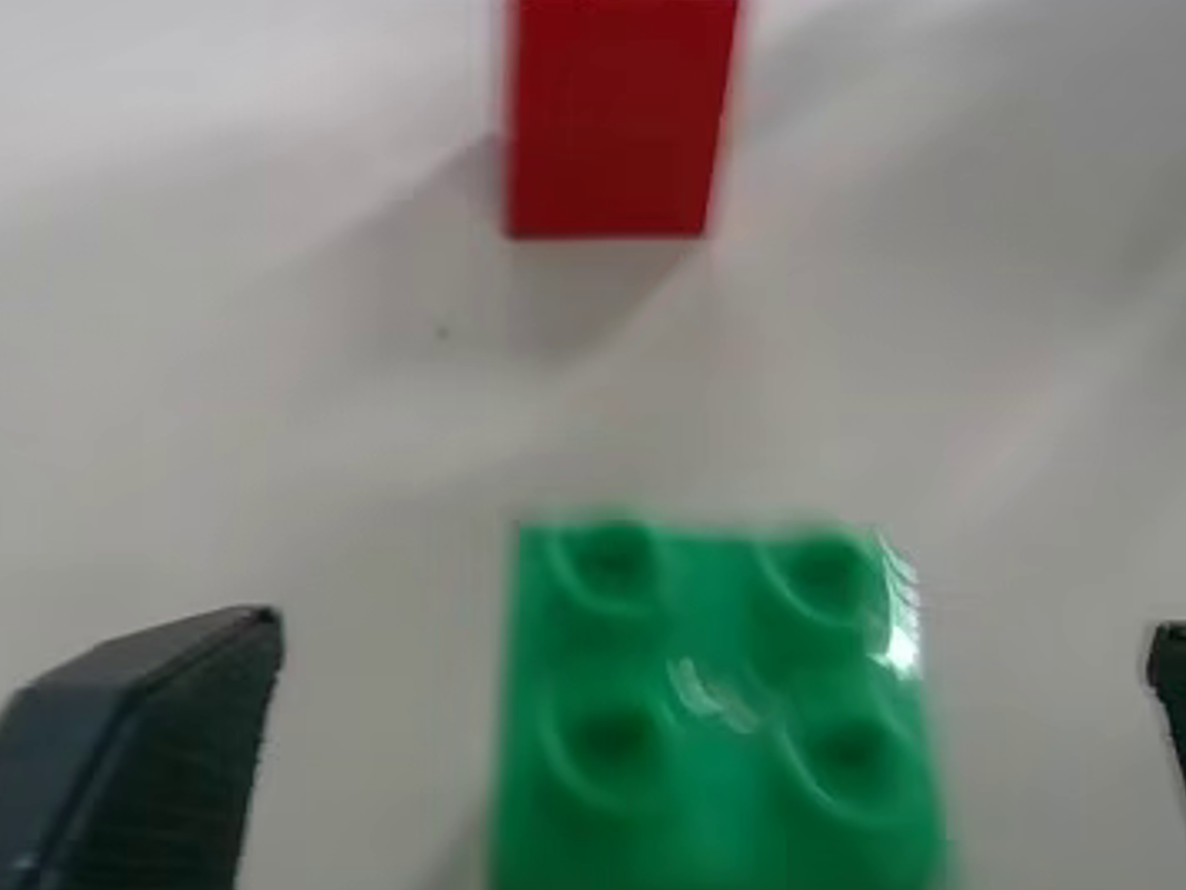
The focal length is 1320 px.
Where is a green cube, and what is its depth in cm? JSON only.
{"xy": [707, 791], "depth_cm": 9.2}
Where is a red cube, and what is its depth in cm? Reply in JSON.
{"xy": [617, 51], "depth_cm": 17.7}
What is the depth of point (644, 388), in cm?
17.7
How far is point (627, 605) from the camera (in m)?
0.099
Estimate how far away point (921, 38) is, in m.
0.241
